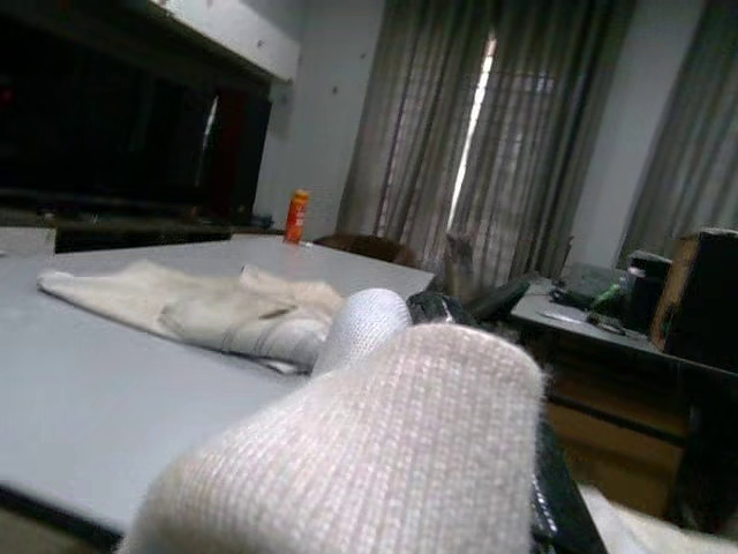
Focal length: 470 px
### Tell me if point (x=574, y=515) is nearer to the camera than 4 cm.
no

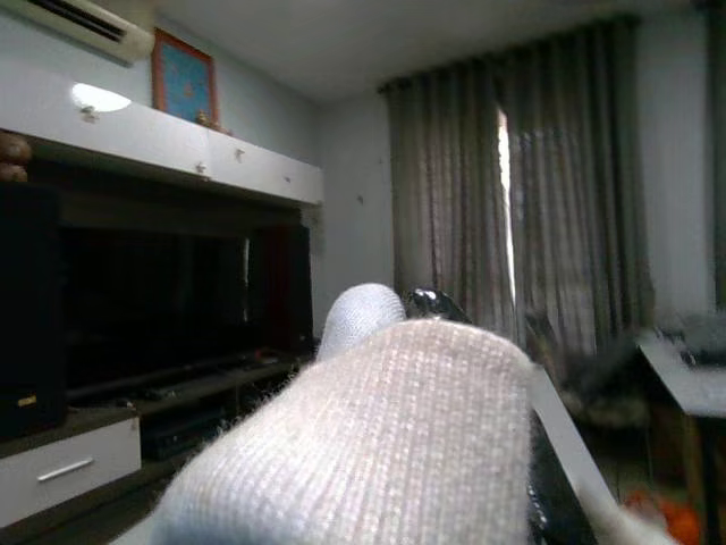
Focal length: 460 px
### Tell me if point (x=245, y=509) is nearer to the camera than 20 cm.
yes

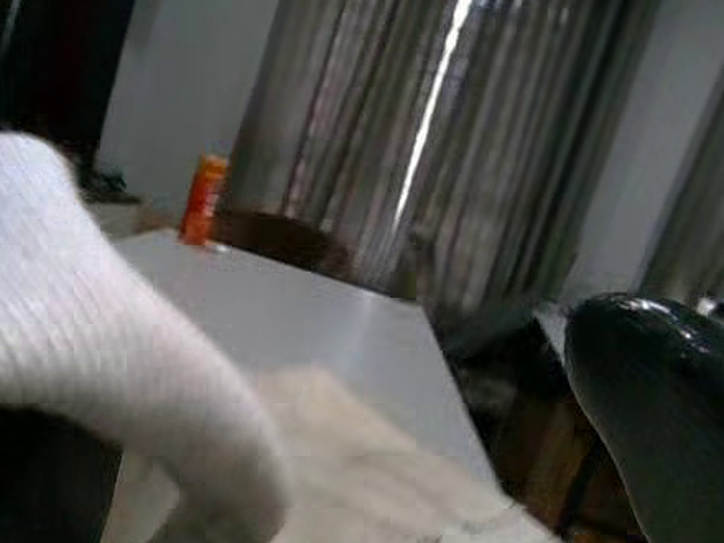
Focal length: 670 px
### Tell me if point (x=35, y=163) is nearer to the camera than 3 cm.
no

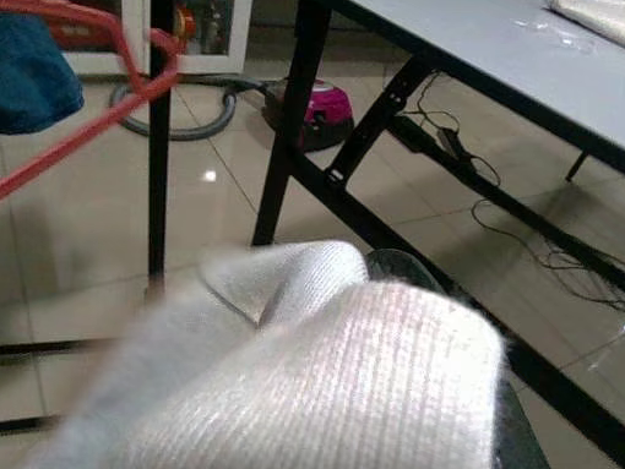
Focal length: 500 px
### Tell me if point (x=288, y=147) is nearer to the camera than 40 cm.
no

